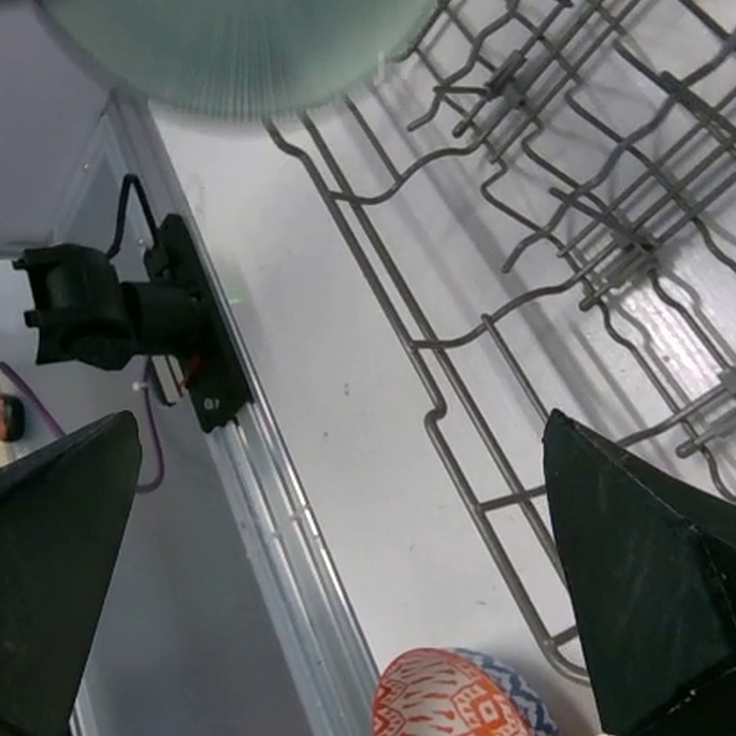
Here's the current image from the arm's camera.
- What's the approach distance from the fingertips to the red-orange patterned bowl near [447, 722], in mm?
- approx. 10 millimetres
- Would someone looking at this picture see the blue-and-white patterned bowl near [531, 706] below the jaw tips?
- yes
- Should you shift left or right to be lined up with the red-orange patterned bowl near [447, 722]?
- right
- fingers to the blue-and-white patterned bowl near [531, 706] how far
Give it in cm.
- approx. 26.2 centimetres
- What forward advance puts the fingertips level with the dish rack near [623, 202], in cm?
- approx. 19.2 centimetres
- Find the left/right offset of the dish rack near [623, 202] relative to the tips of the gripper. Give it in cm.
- 13.1 centimetres to the right
